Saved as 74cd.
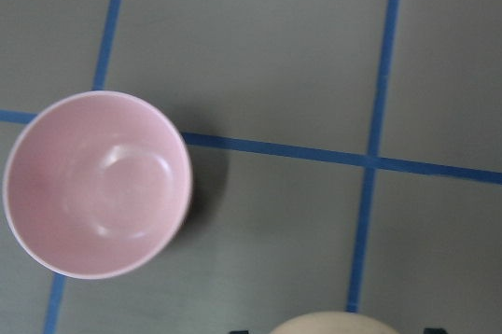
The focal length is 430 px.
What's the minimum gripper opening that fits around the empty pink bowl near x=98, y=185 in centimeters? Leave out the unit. 14.4
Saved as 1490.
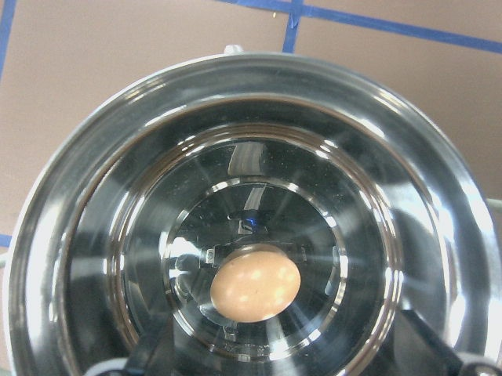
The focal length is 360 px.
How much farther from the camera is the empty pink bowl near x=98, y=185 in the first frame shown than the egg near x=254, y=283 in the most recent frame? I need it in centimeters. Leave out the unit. 14.0
